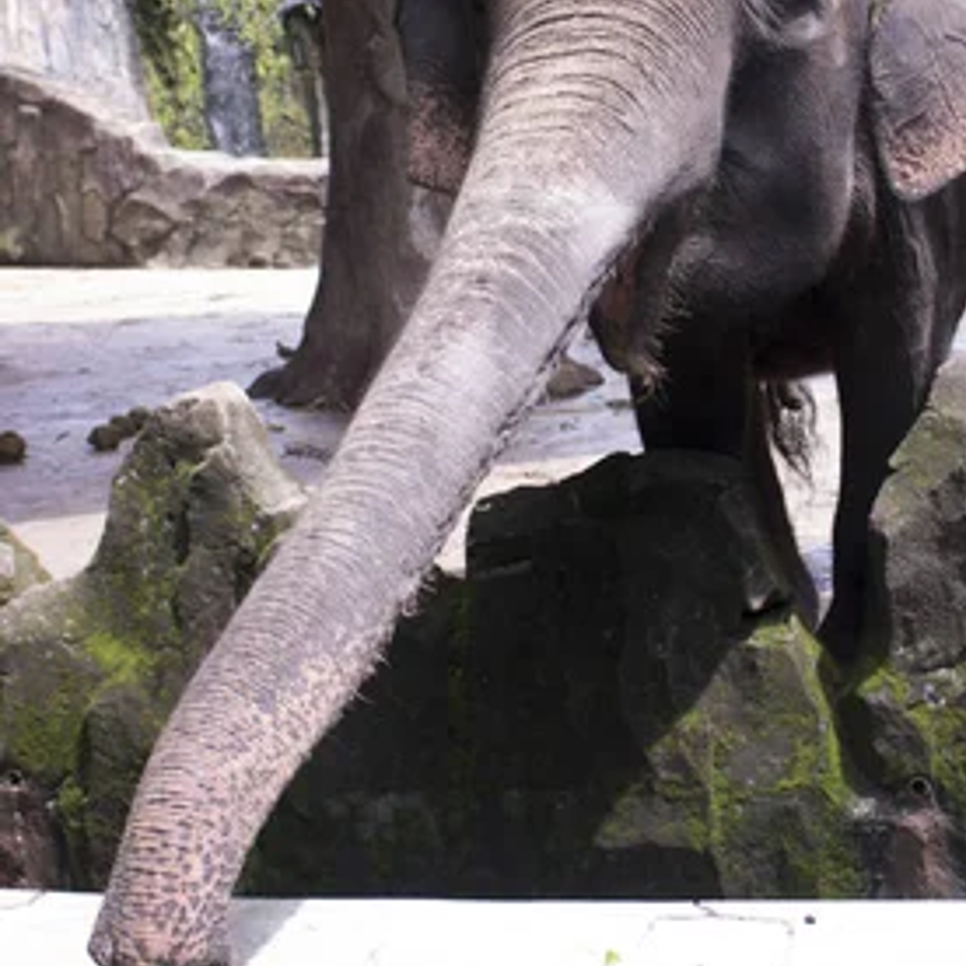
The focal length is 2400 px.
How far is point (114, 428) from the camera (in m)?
7.246
